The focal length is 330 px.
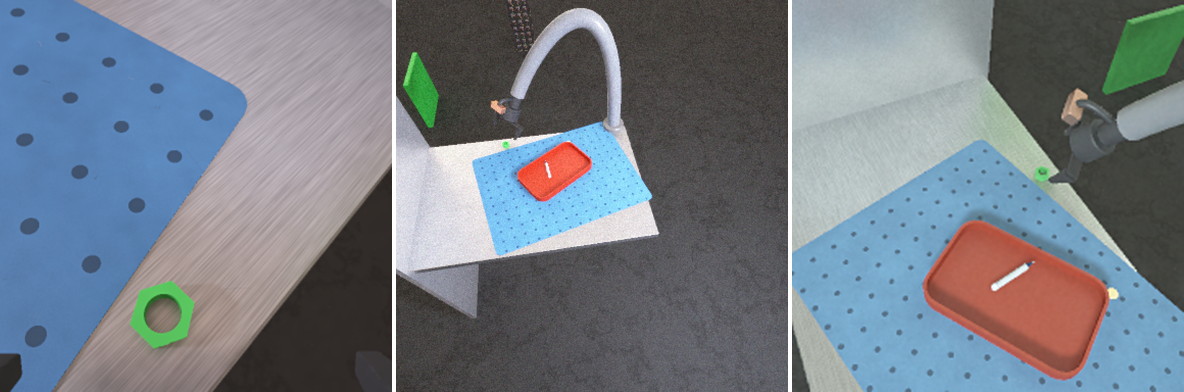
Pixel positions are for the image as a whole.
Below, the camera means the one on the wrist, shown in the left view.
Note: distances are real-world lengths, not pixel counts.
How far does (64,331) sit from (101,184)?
76 millimetres

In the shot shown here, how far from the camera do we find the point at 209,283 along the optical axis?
171 mm

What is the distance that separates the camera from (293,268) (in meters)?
0.18

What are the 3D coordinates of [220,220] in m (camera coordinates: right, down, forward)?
(0.014, 0.014, 0.186)

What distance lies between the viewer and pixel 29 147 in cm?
19.7

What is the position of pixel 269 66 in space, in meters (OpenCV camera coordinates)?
(0.055, -0.096, 0.241)

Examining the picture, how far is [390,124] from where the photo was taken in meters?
0.23

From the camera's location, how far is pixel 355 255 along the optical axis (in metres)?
0.92

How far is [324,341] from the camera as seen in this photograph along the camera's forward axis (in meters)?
0.81

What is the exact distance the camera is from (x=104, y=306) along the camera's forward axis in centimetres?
16.2

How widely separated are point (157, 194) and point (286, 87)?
0.12 meters

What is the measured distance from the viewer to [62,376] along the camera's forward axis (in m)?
0.15

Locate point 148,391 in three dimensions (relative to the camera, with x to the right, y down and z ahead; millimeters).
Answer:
(-21, 87, 149)

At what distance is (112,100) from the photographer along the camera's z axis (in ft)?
0.71
